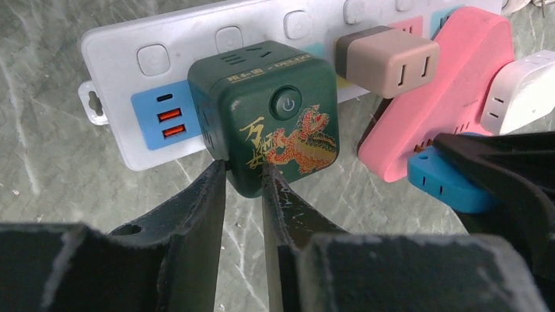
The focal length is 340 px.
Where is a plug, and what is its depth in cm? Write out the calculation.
Position in the image: (385, 59)
Edge pixels: (336, 43), (433, 78)
Apparent size = √((433 - 336)² + (78 - 43)²) = 103 px
True size ≈ 5.8 cm
Distance = focal length × true size / apparent size = 340 × 5.8 / 103 = 19.1 cm
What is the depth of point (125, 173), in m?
0.215
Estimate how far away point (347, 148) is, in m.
0.275
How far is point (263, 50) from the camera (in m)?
0.173
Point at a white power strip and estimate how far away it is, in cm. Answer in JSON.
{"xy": [141, 52], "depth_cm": 16.8}
